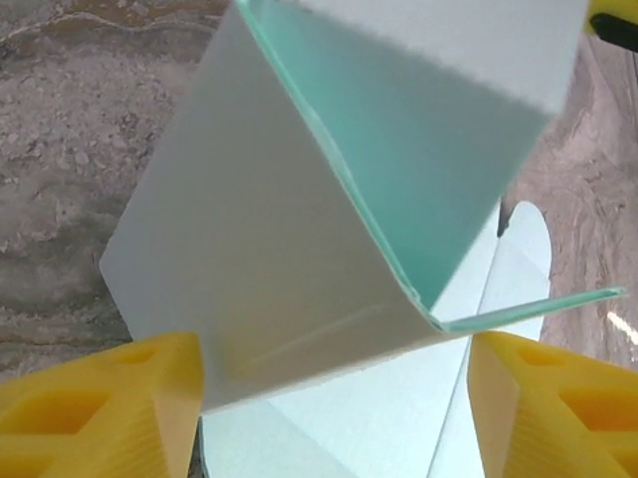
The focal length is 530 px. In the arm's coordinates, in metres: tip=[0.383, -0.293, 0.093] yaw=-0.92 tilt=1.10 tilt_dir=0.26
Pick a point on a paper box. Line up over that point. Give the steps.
Paper box: at (293, 243)
Going straight down, the gripper lands at: (169, 398)
Gap right in the picture ~ -0.023 m (measured parallel to the ground, though from here the point appears right of the landing spot)
Gap up in the picture ~ 0.010 m
Picture right, in the arm's axes = (cos(yaw), sin(yaw)) = (cos(-0.92), sin(-0.92)) = (0.606, -0.796)
Picture up, in the arm's axes = (-sin(yaw), cos(yaw)) = (0.796, 0.606)
Move = gap right * picture right + gap up * picture up = -0.023 * (0.606, -0.796) + 0.010 * (0.796, 0.606) = (-0.006, 0.024) m
Target = tip + move = (0.383, -0.293) + (-0.006, 0.024) = (0.377, -0.269) m
Distance to move = sqrt((-0.006)**2 + 0.024**2) = 0.025 m
Already lined up (within 0.02 m)? 0.025 >= 0.02, so no
